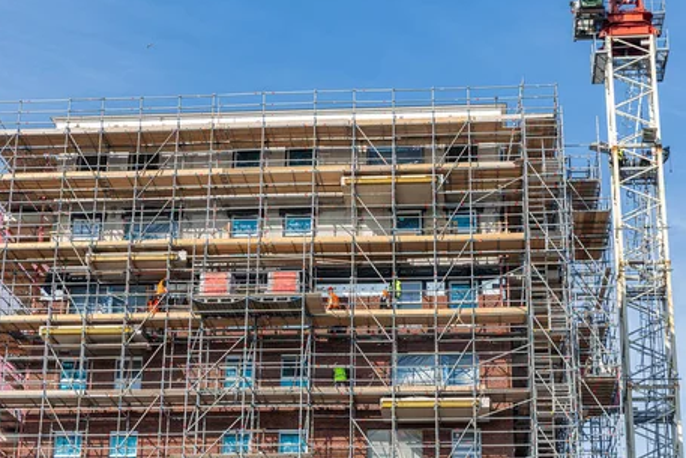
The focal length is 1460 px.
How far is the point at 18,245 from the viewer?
171 ft

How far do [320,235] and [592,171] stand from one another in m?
10.6

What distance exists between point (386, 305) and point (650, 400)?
11.0 metres

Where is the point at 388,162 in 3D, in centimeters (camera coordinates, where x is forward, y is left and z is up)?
(5390, -167, 244)

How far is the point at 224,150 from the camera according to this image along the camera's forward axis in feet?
177

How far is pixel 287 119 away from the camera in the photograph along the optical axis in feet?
179

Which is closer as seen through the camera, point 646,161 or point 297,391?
point 297,391

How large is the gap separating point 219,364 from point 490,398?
9494mm

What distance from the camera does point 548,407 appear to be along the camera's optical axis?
49.7m

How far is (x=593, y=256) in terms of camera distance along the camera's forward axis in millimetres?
57000

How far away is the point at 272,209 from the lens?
175ft

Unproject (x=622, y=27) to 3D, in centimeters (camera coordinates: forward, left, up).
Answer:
(6050, -1159, 835)

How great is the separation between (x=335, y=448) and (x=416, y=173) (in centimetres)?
1026

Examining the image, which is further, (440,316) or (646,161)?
(646,161)

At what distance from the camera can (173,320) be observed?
50.8 meters

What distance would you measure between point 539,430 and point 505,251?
632 centimetres

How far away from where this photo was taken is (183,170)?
53091 millimetres

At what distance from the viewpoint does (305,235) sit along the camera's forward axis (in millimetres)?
52185

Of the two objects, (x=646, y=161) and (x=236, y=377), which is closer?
(x=236, y=377)

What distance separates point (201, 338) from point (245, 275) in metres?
3.17

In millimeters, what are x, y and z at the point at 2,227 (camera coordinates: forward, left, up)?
(53876, 12620, 55)
